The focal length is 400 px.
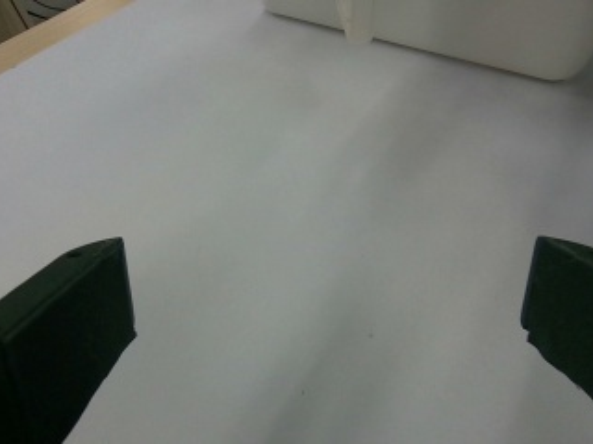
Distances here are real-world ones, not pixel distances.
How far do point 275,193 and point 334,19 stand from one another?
183 millimetres

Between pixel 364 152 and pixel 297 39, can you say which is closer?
pixel 364 152

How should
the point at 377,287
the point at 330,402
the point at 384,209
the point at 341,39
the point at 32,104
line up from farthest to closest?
the point at 341,39, the point at 32,104, the point at 384,209, the point at 377,287, the point at 330,402

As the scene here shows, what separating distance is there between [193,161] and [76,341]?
200mm

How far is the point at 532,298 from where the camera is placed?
0.09 meters

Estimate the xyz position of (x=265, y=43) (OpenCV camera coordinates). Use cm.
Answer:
(-2.6, -15.3, 34.4)

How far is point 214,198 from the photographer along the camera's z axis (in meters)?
0.24

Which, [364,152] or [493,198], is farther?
[364,152]

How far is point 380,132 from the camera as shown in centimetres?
26.9

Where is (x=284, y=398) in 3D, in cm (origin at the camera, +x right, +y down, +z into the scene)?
(-0.5, 7.5, 16.9)

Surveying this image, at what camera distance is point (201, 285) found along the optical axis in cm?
20.4

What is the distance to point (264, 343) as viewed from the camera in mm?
185

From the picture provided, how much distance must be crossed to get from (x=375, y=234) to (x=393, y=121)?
0.320ft

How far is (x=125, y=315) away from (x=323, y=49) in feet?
1.00

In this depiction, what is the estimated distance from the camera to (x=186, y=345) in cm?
18.5

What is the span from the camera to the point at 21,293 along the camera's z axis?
0.220 ft

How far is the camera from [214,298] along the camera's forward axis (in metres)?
0.20

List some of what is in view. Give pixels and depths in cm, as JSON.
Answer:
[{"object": "tray", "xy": [497, 37], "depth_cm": 27.8}]
